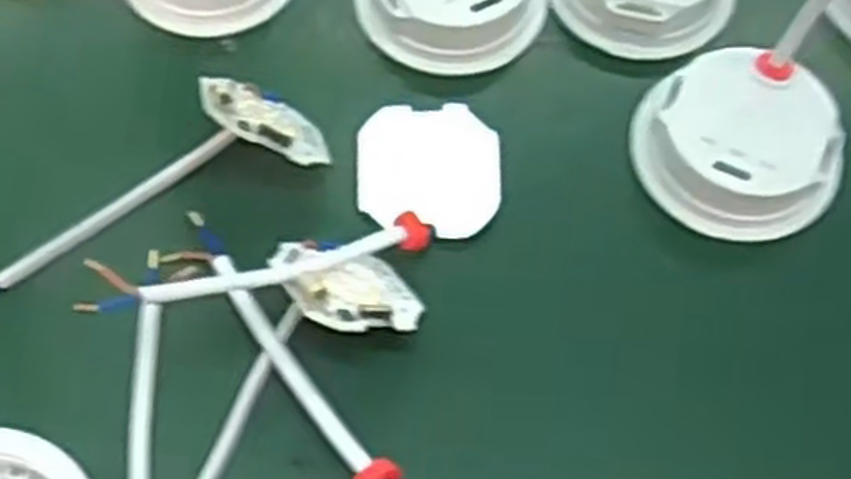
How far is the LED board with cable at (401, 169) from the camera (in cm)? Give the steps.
Edges: (84, 263), (499, 152)
Physical span ≈ 13.8 cm
Span in pixels = √((499 - 84)² + (263 - 152)²) = 430 px
Focal length ≈ 1130 px
Distance from the camera = focal length × physical span / span in pixels = 1130 × 13.8 / 430 = 36.3 cm
